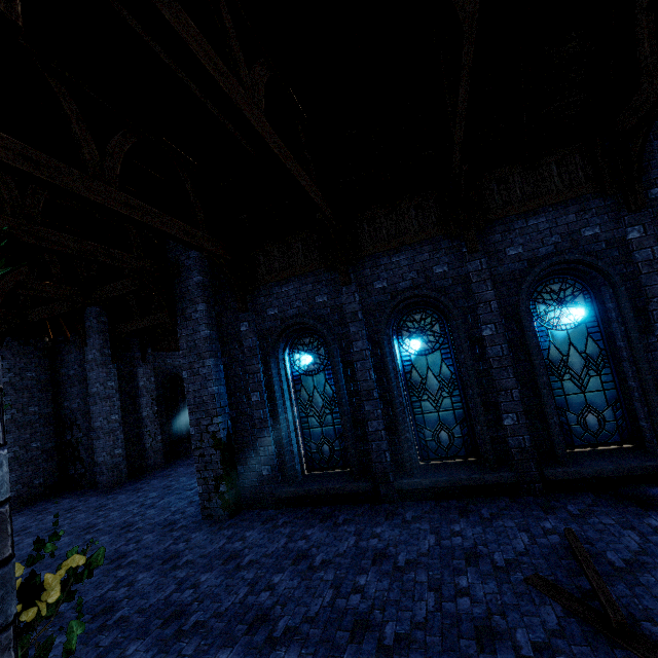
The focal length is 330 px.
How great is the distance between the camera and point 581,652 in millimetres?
3404

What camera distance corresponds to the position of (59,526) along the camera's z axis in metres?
10.3

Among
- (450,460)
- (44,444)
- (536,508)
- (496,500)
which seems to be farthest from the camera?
(44,444)

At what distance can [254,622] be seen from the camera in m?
4.67

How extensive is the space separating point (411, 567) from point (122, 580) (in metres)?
5.60

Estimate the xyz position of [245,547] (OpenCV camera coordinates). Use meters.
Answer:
(-1.75, 4.55, 6.86)

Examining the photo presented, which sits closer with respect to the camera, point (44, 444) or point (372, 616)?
point (372, 616)

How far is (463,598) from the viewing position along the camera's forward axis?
4.40m

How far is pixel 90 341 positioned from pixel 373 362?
13.5m

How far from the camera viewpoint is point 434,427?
7.89 metres

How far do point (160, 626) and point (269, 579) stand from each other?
1670 mm

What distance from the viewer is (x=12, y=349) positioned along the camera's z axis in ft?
47.2

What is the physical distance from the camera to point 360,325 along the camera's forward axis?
8117 millimetres

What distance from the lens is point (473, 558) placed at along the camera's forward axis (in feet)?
17.0

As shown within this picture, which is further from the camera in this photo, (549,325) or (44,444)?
(44,444)

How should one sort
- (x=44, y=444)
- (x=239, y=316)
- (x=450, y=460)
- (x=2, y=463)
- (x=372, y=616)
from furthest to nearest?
1. (x=44, y=444)
2. (x=239, y=316)
3. (x=450, y=460)
4. (x=372, y=616)
5. (x=2, y=463)

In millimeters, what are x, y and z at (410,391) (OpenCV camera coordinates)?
(2013, 1532, 8102)

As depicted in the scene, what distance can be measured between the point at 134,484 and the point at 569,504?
50.0 feet

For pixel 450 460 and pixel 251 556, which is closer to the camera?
pixel 251 556

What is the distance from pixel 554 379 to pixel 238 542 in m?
7.75

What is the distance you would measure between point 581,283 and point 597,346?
1.40 meters

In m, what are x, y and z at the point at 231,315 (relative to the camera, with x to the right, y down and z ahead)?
(-2.76, -0.39, 9.35)

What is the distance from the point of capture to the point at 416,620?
13.7 ft
